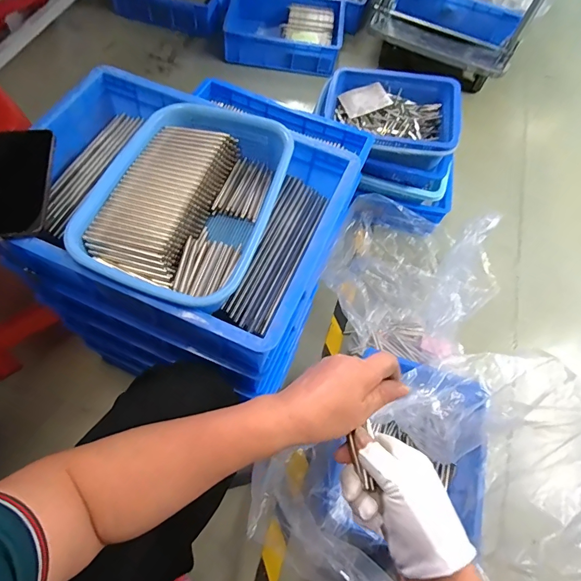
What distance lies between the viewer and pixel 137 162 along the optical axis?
0.509 metres

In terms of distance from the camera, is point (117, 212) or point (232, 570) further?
point (232, 570)

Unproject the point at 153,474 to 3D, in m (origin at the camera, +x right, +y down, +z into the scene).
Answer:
(-0.119, 0.159, 0.325)

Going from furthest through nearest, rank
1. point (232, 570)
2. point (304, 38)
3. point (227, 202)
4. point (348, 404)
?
point (304, 38) → point (232, 570) → point (227, 202) → point (348, 404)

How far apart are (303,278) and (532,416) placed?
50.4cm

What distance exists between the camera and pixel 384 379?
37.2 cm

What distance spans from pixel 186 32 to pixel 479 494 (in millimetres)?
1754

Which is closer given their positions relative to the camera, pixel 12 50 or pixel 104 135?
pixel 104 135

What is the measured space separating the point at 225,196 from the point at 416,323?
591 mm

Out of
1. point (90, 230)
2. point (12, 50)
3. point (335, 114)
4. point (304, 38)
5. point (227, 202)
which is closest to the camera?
point (90, 230)

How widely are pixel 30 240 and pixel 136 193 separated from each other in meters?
0.133

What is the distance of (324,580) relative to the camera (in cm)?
66.8

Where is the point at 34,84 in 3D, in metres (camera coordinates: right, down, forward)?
(-0.864, -0.692, 1.280)

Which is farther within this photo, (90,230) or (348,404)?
(90,230)

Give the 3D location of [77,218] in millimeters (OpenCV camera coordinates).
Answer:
(-241, -81, 429)

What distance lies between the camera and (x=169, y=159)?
518 millimetres

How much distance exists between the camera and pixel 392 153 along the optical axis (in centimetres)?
93.3

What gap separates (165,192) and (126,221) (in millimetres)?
66

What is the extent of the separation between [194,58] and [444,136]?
3.482ft

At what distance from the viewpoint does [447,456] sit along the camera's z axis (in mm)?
684

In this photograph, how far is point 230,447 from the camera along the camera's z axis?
33.1cm

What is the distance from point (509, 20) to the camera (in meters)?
1.266

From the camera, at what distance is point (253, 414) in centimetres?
33.5
